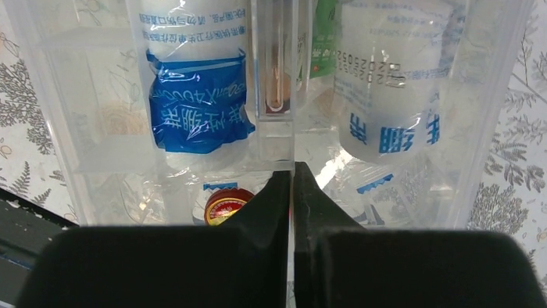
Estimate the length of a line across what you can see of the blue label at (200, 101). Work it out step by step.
Real size ≈ 3.2 cm
Endpoints: (149, 104), (245, 99)
Apparent size = √((245 − 149)² + (104 − 99)²) = 96 px
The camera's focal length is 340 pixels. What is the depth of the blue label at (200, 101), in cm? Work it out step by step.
Depth = focal length × real size ÷ apparent size = 340 × 3.2 ÷ 96 = 11.3 cm
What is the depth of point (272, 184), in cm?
10.8
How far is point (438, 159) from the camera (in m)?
0.291
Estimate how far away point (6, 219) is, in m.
0.286
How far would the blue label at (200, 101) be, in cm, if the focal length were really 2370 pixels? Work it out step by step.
Depth = focal length × real size ÷ apparent size = 2370 × 3.2 ÷ 96 = 79.0 cm
